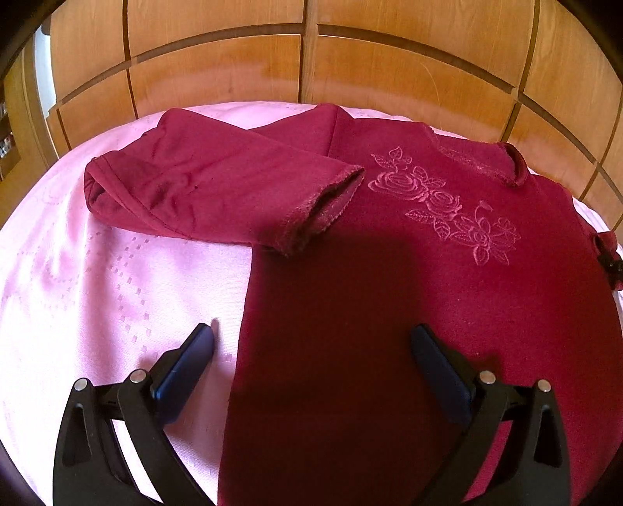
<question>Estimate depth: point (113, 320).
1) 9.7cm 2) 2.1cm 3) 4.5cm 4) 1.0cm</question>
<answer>1)</answer>
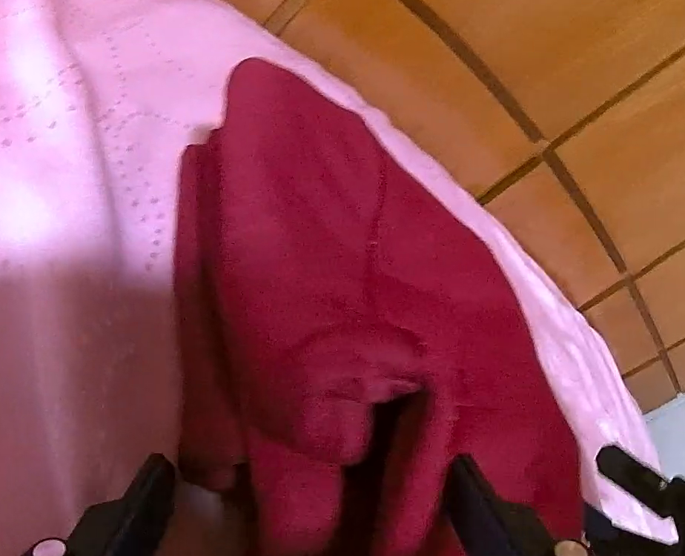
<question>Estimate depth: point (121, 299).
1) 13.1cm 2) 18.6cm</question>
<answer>1)</answer>
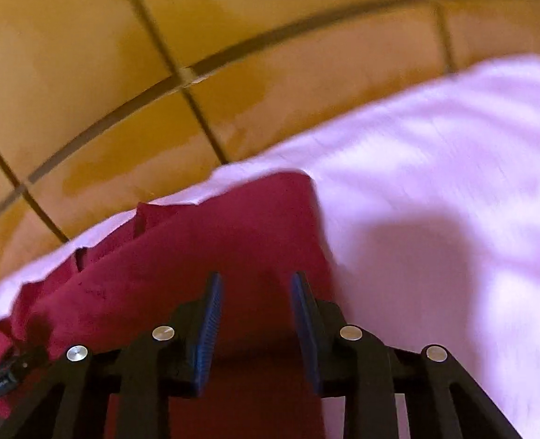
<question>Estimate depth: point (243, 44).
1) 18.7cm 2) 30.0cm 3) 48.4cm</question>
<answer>2)</answer>
